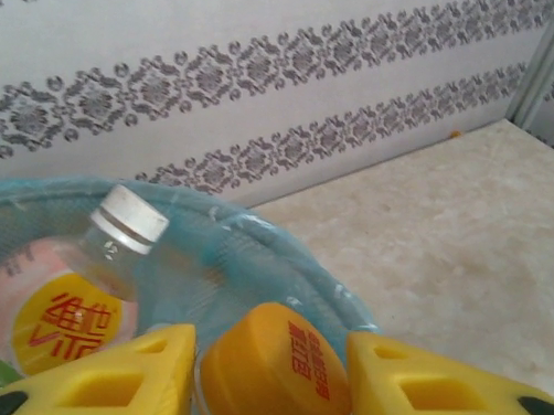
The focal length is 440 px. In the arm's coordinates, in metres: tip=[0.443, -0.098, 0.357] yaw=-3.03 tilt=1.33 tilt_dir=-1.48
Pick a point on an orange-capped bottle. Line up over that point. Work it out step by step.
Orange-capped bottle: pixel (274, 374)
Spot straight below the gripper: (272, 350)
Error right in the image: about 0.000 m
Error up in the image: about -0.010 m
Image right, in the arm's axes = (cos(yaw), sin(yaw)) = (cos(-3.03), sin(-3.03)) = (-0.994, -0.111)
Image up, in the arm's axes = (-sin(yaw), cos(yaw)) = (0.111, -0.994)
Move = error right * image right + error up * image up = 0.000 * (-0.994, -0.111) + (-0.010) * (0.111, -0.994) = (-0.001, 0.010) m
New position = tip + move = (0.443, -0.098) + (-0.001, 0.010) = (0.442, -0.088) m
Distance to move = sqrt((-0.001)^2 + 0.010^2) = 0.010 m
Already lined up (within 0.02 m)? 0.010 < 0.02, so yes
